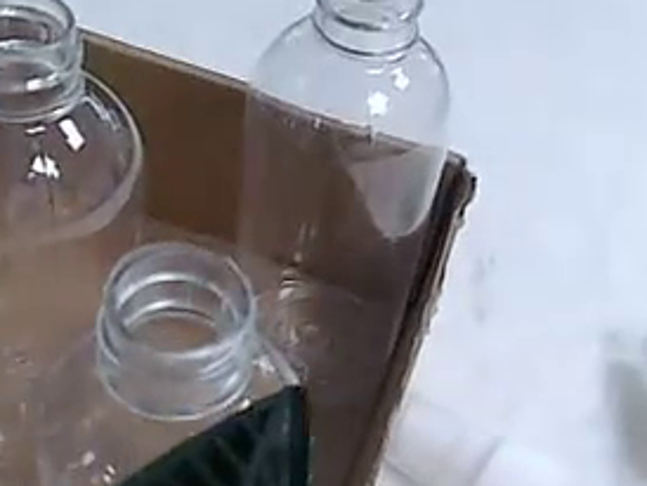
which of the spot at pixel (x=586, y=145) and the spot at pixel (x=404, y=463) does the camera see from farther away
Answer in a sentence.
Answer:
Of the spot at pixel (x=586, y=145) and the spot at pixel (x=404, y=463), the one farther from the camera is the spot at pixel (x=586, y=145).
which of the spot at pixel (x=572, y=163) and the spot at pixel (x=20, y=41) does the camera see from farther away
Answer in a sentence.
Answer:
Of the spot at pixel (x=572, y=163) and the spot at pixel (x=20, y=41), the one farther from the camera is the spot at pixel (x=572, y=163).
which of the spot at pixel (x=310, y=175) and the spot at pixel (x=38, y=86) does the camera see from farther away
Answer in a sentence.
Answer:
Of the spot at pixel (x=310, y=175) and the spot at pixel (x=38, y=86), the one farther from the camera is the spot at pixel (x=310, y=175).
